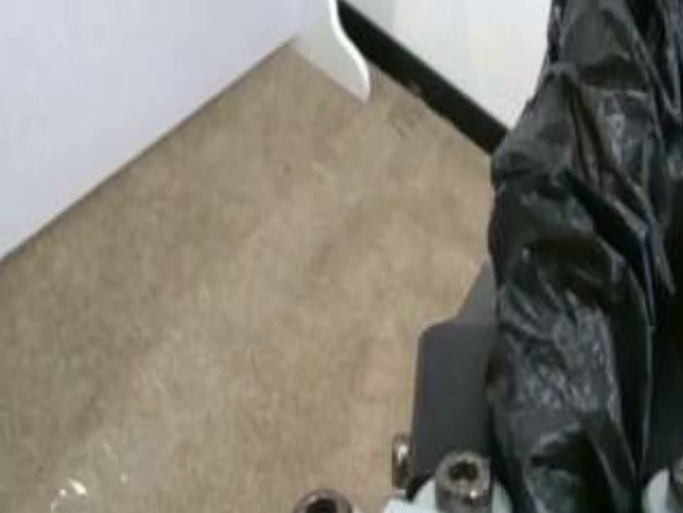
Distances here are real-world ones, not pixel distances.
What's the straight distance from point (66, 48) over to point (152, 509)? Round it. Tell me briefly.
About 31 cm apart.
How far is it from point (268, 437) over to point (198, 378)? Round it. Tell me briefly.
roughly 8 cm
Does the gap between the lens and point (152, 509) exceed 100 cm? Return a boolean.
false
